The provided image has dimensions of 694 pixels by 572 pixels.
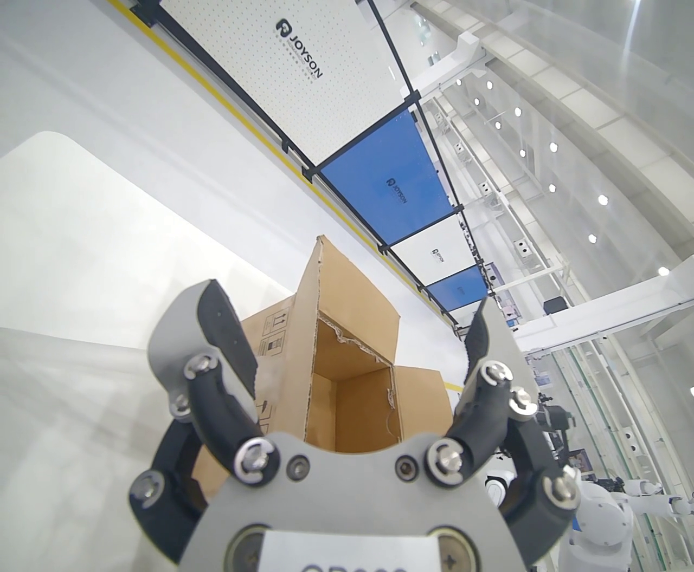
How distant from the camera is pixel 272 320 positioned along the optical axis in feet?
1.207

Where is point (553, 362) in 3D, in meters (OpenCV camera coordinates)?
(5.623, 2.161, 7.079)

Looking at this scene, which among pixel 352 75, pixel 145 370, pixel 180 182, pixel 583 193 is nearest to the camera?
pixel 145 370

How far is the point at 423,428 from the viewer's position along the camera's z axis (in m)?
0.495

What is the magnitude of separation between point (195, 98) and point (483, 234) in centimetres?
726.6

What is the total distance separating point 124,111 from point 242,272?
47.52 inches

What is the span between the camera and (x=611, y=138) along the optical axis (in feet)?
18.562

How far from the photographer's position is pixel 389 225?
3.112 meters

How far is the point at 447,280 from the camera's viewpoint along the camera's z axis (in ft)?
14.005

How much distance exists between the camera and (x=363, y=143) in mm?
2252

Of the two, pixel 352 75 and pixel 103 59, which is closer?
pixel 103 59

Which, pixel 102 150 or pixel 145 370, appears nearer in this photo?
pixel 145 370

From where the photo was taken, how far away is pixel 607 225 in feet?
20.426

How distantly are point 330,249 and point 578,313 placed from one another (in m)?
7.495

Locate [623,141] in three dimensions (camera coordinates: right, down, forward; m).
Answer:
(6.337, -3.423, 5.472)

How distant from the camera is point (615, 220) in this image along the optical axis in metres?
6.090

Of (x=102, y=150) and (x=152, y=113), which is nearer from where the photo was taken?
(x=102, y=150)

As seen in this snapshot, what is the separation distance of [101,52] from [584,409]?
10148mm

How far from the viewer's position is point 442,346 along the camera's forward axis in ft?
14.118

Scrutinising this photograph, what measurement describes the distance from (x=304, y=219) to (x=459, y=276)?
303.3 centimetres

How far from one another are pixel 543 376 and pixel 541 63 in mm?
9009

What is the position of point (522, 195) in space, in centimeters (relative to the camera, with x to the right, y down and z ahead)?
(501.4, -270.3, 754.5)

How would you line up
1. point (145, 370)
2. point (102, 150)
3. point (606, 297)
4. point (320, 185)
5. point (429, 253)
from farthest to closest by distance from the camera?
1. point (606, 297)
2. point (429, 253)
3. point (320, 185)
4. point (102, 150)
5. point (145, 370)
